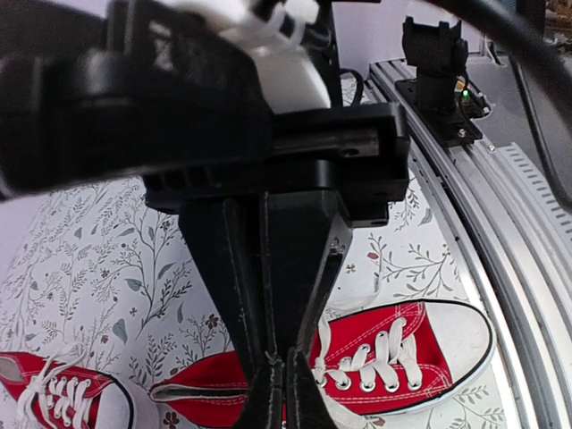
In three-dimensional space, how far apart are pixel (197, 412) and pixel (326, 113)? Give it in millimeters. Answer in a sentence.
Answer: The distance is about 200mm.
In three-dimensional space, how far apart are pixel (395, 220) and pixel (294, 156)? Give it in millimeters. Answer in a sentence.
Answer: The distance is about 240mm.
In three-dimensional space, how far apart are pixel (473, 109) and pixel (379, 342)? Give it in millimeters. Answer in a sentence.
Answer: The distance is about 404mm.
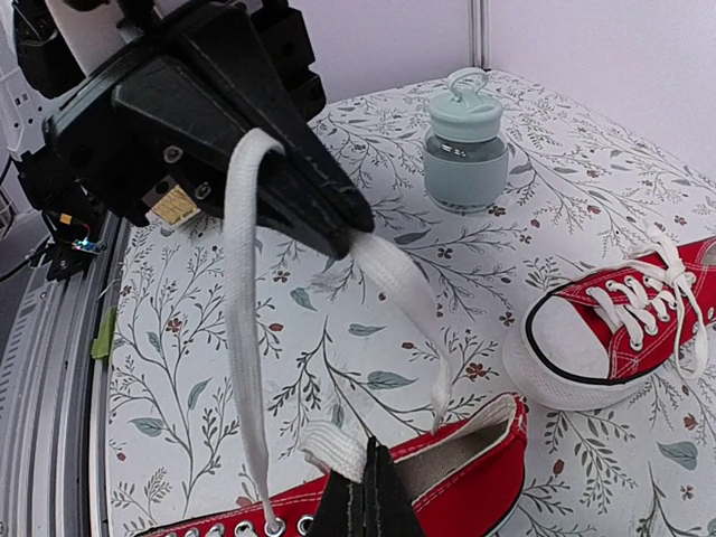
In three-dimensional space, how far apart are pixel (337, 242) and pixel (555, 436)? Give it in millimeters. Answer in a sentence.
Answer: The distance is about 194mm.
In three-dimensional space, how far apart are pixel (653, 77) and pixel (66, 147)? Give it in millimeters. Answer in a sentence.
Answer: The distance is about 617mm.
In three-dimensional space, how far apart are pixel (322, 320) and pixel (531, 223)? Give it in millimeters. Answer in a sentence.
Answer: The distance is about 210mm.
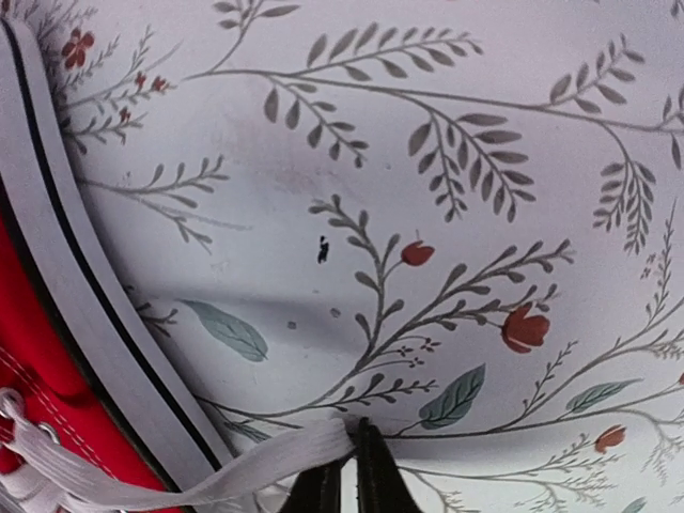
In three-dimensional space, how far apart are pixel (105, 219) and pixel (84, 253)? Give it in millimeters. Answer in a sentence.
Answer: The distance is about 13mm.
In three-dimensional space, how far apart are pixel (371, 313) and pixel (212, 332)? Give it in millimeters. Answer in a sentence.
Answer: The distance is about 43mm.
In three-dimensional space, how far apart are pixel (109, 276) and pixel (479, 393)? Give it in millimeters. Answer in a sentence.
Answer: The distance is about 102mm.
